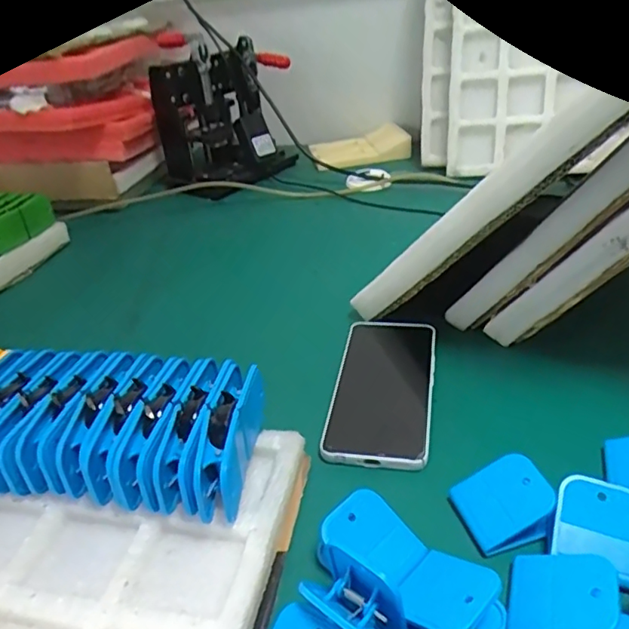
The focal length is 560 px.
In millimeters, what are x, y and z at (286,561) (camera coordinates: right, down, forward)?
(-17, 152, 345)

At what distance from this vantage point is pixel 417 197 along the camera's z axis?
890 mm

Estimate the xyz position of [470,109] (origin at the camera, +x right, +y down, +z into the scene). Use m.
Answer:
(0.239, -0.312, 0.858)

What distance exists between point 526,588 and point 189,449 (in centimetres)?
20.5

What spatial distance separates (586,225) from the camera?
1.372 feet

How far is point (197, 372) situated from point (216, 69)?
0.67 metres

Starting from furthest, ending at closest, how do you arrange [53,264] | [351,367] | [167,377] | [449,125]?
1. [449,125]
2. [53,264]
3. [351,367]
4. [167,377]

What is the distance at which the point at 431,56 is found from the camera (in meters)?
0.90

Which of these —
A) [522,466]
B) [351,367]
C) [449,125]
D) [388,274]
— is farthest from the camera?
[449,125]

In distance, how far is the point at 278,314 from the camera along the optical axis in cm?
86.1

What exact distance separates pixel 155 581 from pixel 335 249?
25.34 inches

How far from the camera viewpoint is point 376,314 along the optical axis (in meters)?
0.55

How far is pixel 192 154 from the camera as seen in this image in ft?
3.20

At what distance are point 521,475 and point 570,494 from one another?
1.15 inches

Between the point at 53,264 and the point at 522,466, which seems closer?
the point at 522,466

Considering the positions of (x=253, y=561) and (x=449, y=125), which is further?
(x=449, y=125)

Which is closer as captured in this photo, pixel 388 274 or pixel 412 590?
pixel 412 590

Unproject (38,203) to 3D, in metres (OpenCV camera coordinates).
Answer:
(-0.379, -0.153, 0.773)

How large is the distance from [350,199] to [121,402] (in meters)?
0.60

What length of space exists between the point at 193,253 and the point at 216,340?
127 mm

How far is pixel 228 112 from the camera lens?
93.9cm

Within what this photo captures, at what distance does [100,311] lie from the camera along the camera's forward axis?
65.5 cm

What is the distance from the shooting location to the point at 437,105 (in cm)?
90.9
